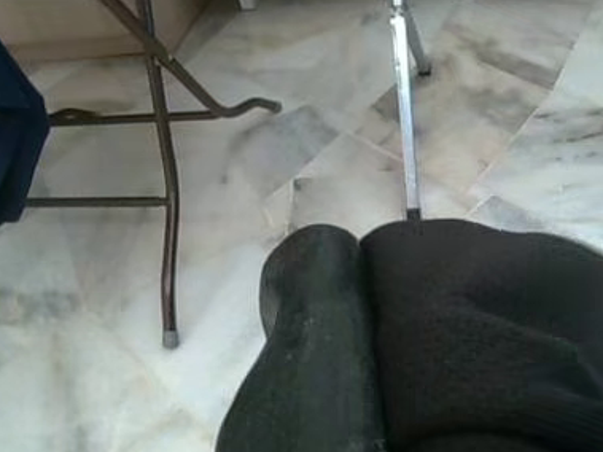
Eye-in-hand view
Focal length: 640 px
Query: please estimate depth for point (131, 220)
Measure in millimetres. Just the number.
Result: 1205
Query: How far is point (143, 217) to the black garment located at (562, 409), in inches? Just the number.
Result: 46.6
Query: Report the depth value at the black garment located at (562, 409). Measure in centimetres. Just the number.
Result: 6.5
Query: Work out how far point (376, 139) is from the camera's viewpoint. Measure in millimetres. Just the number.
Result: 1228
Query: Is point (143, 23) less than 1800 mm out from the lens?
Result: Yes.
